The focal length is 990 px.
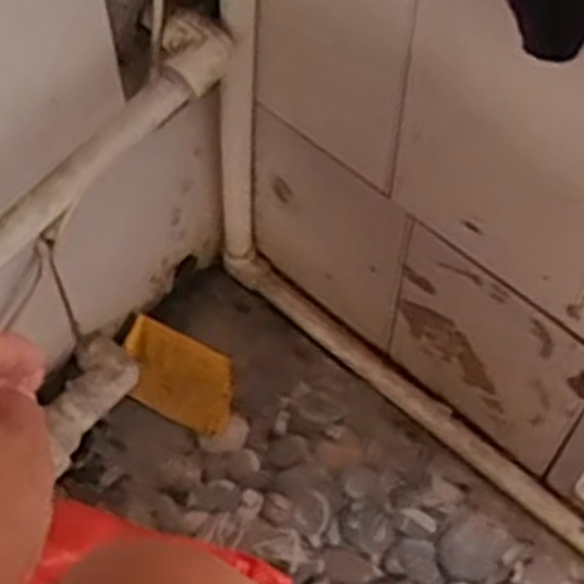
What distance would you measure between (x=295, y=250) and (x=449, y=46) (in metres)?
0.376

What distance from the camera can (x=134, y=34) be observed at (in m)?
0.722

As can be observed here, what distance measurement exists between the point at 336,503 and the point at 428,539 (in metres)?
0.087

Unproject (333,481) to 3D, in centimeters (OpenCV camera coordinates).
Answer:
(3.8, 17.4, 90.5)

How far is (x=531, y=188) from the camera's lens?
63.8cm

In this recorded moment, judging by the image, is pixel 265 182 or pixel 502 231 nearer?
pixel 502 231

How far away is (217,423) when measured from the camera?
0.934 metres

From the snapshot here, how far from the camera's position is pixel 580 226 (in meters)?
0.627

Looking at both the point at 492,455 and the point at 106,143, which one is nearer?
the point at 106,143

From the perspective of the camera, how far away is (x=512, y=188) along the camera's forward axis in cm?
65.1

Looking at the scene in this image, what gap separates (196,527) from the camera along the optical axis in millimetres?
878

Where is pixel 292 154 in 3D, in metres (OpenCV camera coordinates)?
(0.000, -0.114, 0.836)

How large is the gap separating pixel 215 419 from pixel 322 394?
106mm

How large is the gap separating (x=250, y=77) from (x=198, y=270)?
269 millimetres

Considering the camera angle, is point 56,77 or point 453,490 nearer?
point 56,77

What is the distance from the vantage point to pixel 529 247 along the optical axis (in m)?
0.678

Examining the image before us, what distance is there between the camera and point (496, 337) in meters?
0.783

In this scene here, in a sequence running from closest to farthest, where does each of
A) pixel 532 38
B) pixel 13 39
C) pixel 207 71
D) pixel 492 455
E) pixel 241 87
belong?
1. pixel 532 38
2. pixel 13 39
3. pixel 207 71
4. pixel 241 87
5. pixel 492 455

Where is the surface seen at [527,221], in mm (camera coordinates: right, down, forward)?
(154, -46, 660)

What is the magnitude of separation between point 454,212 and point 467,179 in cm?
4.1

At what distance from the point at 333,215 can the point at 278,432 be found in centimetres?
21.8

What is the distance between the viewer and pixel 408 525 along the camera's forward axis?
88.1cm

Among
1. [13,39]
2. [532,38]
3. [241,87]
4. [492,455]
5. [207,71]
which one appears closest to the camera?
[532,38]
